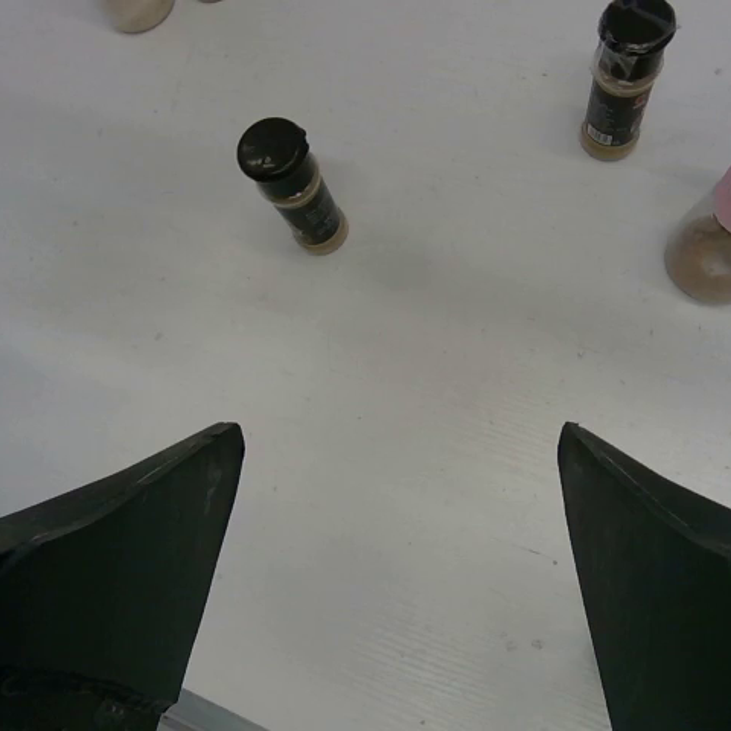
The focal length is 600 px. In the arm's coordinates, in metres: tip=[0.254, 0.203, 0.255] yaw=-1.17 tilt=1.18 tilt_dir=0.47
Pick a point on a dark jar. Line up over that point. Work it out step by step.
Dark jar: pixel (629, 76)
Where the gripper would land: (469, 507)
Error right in the picture ≈ 0.102 m
Error up in the picture ≈ 0.235 m
Picture right, in the arm's axes = (cos(yaw), sin(yaw)) = (cos(-1.17), sin(-1.17)) = (0.390, -0.921)
Picture up, in the arm's axes = (-sin(yaw), cos(yaw)) = (0.921, 0.390)
Move = error right × picture right + error up × picture up = 0.102 × (0.390, -0.921) + 0.235 × (0.921, 0.390) = (0.256, -0.002) m
Goal = tip + move = (0.254, 0.203) + (0.256, -0.002) = (0.510, 0.201) m
Distance to move = √(0.256² + (-0.002)²) = 0.256 m
Already lined up (within 0.02 m)? 0.256 ≥ 0.02, so no
